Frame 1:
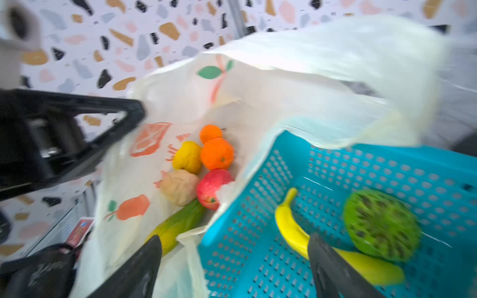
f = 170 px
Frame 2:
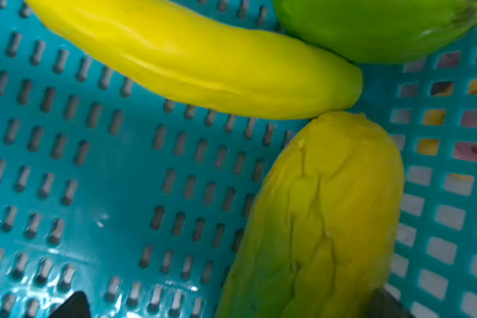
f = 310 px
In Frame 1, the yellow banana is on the right.
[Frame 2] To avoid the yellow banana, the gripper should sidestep right.
